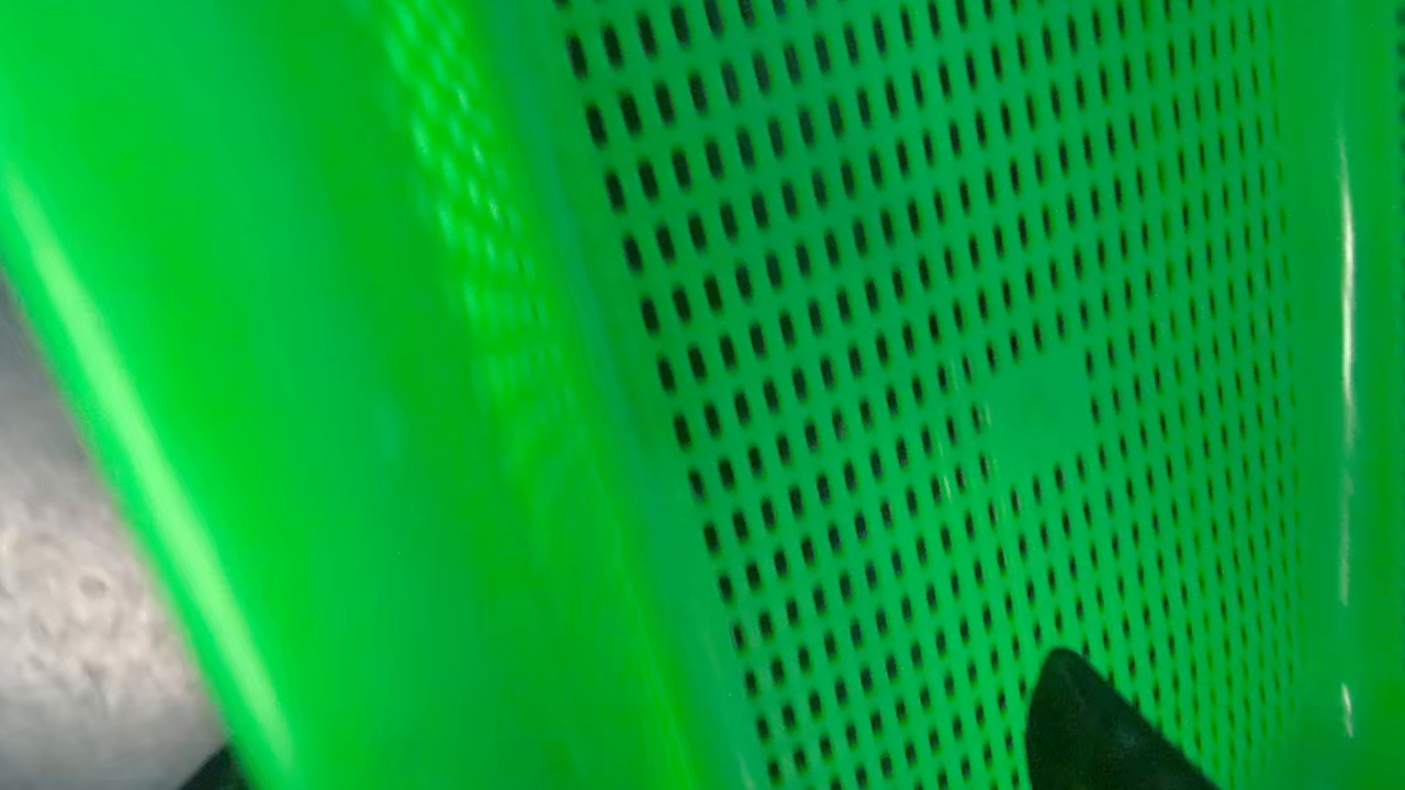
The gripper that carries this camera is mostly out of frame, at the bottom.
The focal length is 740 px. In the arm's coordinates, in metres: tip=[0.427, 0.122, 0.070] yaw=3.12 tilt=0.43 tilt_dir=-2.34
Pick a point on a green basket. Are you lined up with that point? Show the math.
Green basket: pixel (802, 201)
Going straight down, the gripper lands at: (552, 527)
Offset right in the picture ≈ 0.052 m
Offset up in the picture ≈ 0.059 m
Picture right, in the arm's axes = (cos(yaw), sin(yaw)) = (cos(3.12), sin(3.12)) = (-1.000, 0.022)
Picture up, in the arm's axes = (-sin(yaw), cos(yaw)) = (-0.022, -1.000)
Move = offset right · picture right + offset up · picture up = 0.052 · (-1.000, 0.022) + 0.059 · (-0.022, -1.000) = (-0.053, -0.058) m
Target = tip + move = (0.427, 0.122) + (-0.053, -0.058) = (0.374, 0.064) m
Length of the move = √((-0.053)² + (-0.058)²) = 0.079 m
Lined up (within 0.02 m)? 0.079 ≥ 0.02, so no
